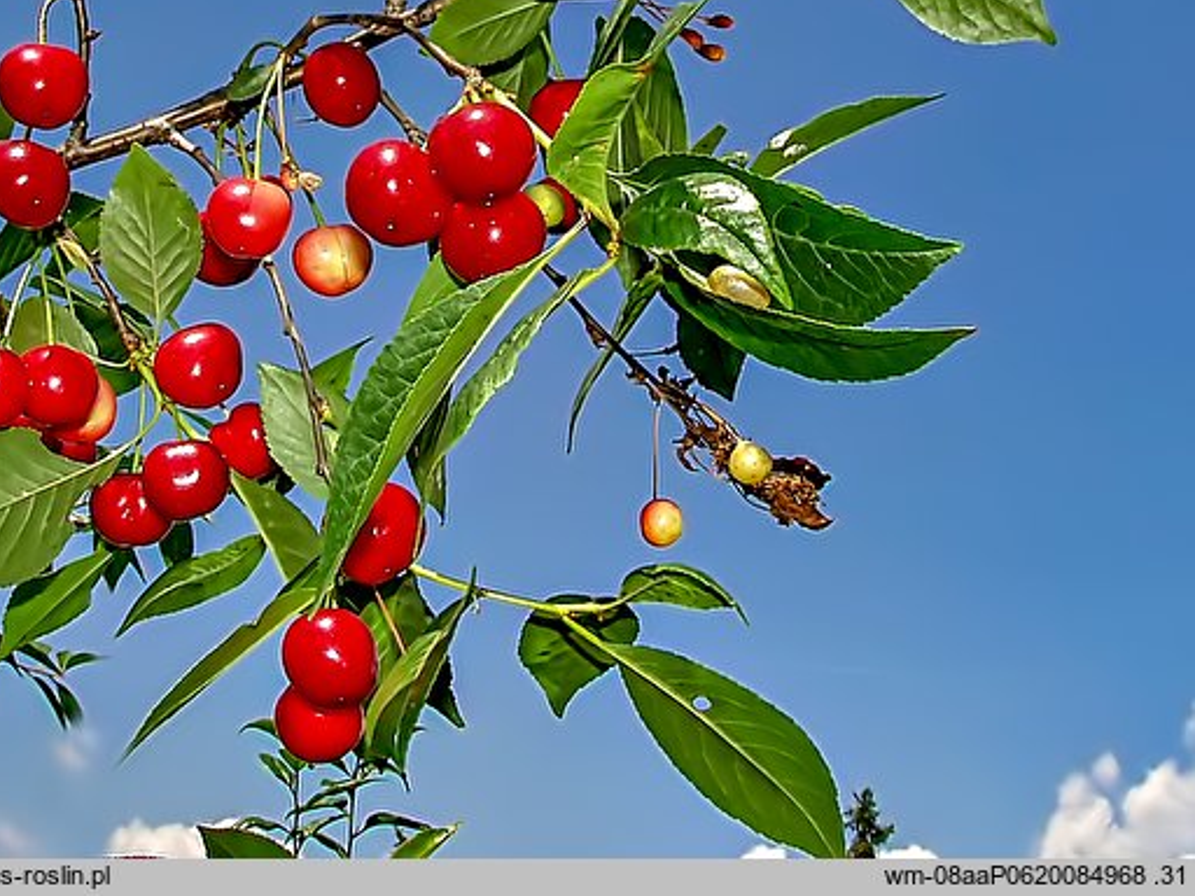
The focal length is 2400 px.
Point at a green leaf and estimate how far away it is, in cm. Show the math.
Location: (409, 397)
Opposite edges: (320, 584), (563, 239)
Size in pixels = √((563 − 320)² + (584 − 239)²) = 422 px
True size ≈ 7.1 cm
Distance = focal length × true size / size in pixels = 2400 × 7.1 / 422 = 40.4 cm
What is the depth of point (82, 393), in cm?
54.6
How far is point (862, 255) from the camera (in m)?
0.40
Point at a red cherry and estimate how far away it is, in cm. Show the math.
Location: (395, 194)
Opposite edges: (360, 152), (432, 239)
Size in pixels = √((432 − 360)² + (239 − 152)²) = 113 px
True size ≈ 2.2 cm
Distance = focal length × true size / size in pixels = 2400 × 2.2 / 113 = 46.7 cm
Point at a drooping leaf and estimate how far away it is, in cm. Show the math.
Location: (815, 339)
Opposite edges: (673, 302), (967, 337)
Size in pixels = √((967 − 673)² + (337 − 302)²) = 296 px
True size ≈ 5.1 cm
Distance = focal length × true size / size in pixels = 2400 × 5.1 / 296 = 41.4 cm
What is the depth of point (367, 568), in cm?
49.4
